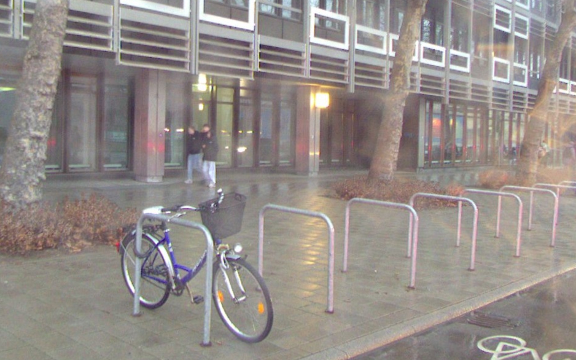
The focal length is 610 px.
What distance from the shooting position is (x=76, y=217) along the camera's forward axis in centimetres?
750

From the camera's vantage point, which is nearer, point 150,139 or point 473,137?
point 150,139

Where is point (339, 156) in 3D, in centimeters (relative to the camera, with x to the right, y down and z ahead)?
(245, -112, 3090)

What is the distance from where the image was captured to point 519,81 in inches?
1333

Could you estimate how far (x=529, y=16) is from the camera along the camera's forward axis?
113 feet

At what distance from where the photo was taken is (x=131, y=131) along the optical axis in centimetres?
1933

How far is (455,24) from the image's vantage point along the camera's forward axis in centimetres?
3077

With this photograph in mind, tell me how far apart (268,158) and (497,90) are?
38.8ft

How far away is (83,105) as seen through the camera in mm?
18590

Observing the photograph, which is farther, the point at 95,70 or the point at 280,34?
the point at 280,34

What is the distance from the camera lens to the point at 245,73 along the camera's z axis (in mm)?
17392

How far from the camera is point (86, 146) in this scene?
61.2ft

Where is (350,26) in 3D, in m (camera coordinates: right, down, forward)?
(2.11, -5.09, 21.30)

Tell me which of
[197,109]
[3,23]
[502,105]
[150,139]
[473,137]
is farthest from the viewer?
[473,137]

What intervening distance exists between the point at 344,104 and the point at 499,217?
1642 cm

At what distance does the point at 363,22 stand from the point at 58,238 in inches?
744

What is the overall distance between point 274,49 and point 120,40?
5.02 m

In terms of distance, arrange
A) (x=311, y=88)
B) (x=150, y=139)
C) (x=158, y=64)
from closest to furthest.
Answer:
(x=158, y=64) < (x=150, y=139) < (x=311, y=88)

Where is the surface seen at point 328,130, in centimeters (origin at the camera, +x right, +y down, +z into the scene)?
(178, -215, 2801)

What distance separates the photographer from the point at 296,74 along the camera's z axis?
20868mm

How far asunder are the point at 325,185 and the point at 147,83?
590cm

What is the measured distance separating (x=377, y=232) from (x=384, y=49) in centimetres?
1415

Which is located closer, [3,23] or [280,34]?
[3,23]
